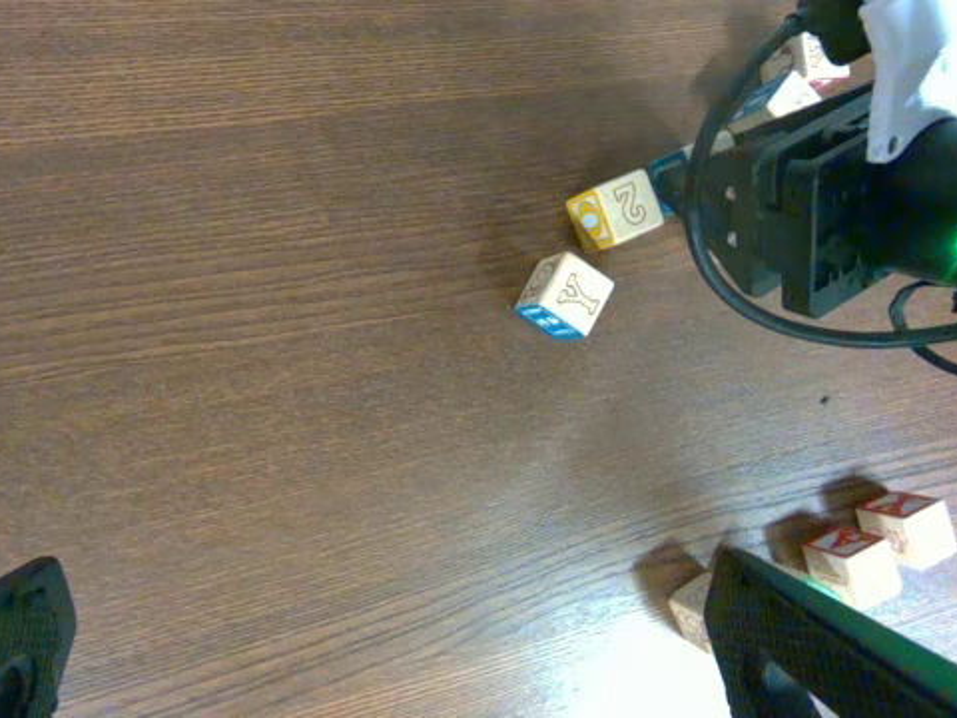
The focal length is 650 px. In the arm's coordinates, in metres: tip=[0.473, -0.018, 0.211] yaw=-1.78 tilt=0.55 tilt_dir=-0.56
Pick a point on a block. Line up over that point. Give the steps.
Block: at (904, 517)
Going straight down, the gripper lands at: (295, 454)
Offset right in the image ≈ 0.334 m
Offset up in the image ≈ -0.035 m
Image right, in the arm's axes = (cos(yaw), sin(yaw)) = (cos(-1.78), sin(-1.78)) = (-0.208, -0.978)
Image up, in the arm's axes = (-sin(yaw), cos(yaw)) = (0.978, -0.208)
Move = offset right × image right + offset up × image up = 0.334 × (-0.208, -0.978) + (-0.035) × (0.978, -0.208) = (-0.104, -0.319) m
Target = tip + move = (0.473, -0.018) + (-0.104, -0.319) = (0.369, -0.337) m
Length of the move = √((-0.104)² + (-0.319)²) = 0.336 m
Lined up already (within 0.02 m)? 0.336 ≥ 0.02, so no
